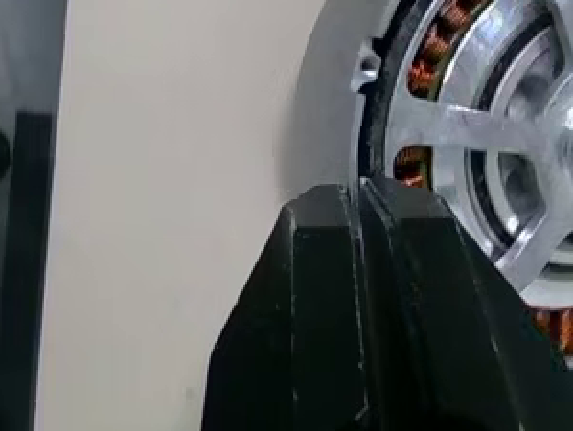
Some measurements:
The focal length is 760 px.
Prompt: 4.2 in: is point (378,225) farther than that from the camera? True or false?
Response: false

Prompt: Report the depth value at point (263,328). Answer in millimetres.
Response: I'd estimate 69 mm.

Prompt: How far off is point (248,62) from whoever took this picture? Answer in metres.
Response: I'd estimate 0.138 m.

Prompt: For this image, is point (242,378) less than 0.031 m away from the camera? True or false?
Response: false

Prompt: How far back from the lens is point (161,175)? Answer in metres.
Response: Approximately 0.132 m.

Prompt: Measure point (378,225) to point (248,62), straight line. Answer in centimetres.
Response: Roughly 6.4 cm in a straight line.

